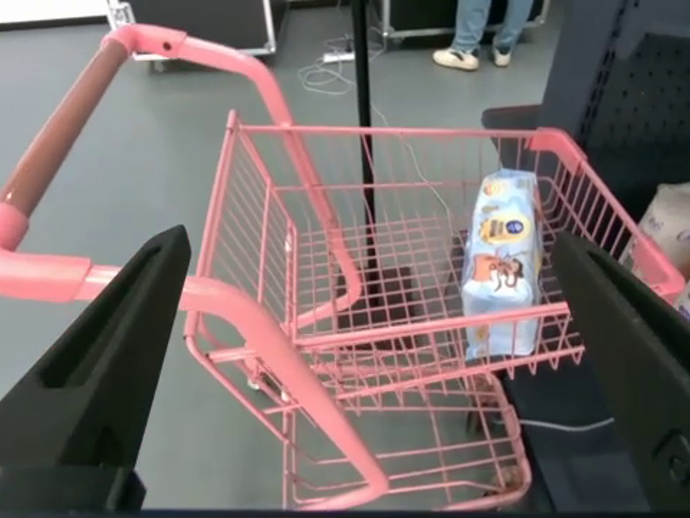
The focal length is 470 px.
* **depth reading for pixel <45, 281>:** 0.3 m
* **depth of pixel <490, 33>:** 2.4 m
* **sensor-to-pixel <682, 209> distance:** 0.6 m
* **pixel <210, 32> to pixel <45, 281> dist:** 2.3 m
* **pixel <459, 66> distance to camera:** 2.3 m
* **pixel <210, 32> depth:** 2.3 m
